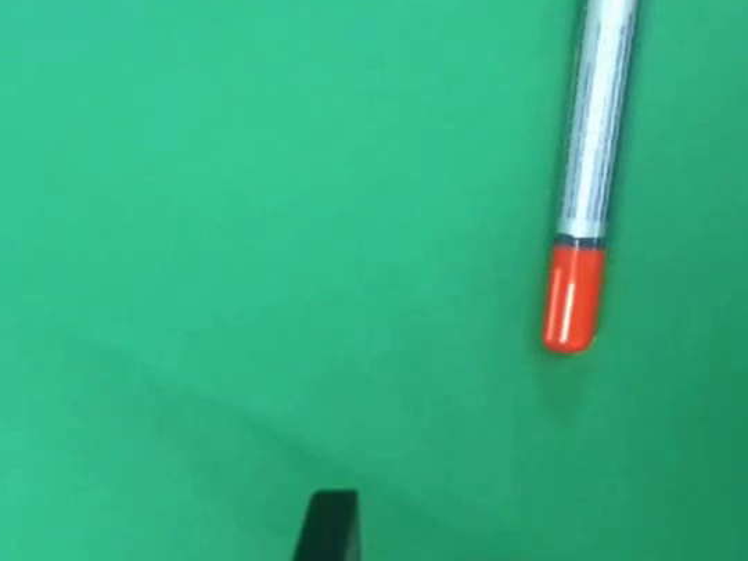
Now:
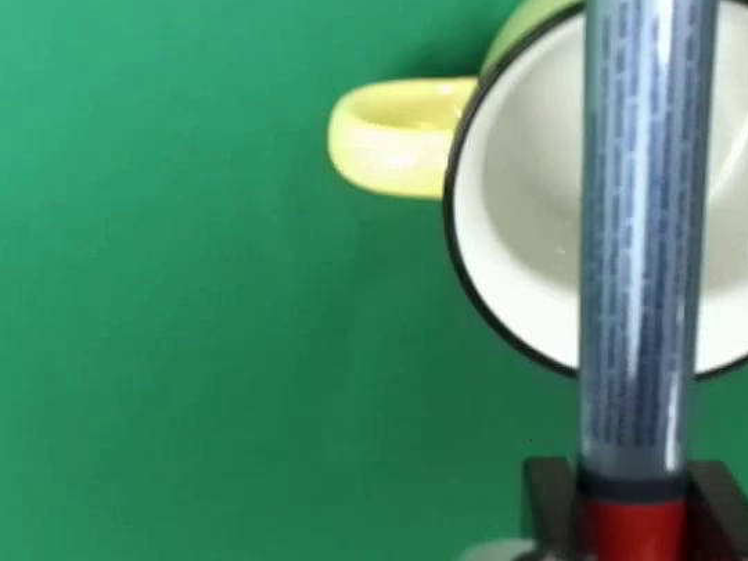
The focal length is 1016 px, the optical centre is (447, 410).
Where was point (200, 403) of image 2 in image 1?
out of view
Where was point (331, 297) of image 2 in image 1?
out of view
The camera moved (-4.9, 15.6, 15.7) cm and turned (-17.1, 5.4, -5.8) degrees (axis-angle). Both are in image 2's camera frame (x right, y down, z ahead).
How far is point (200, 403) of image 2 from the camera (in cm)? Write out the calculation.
Same point in image 1: out of view, so can't triangulate
Depth by eye ≈ 37.7 cm
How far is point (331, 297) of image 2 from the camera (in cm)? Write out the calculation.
Same point in image 1: out of view, so can't triangulate
Depth by eye ≈ 34.9 cm
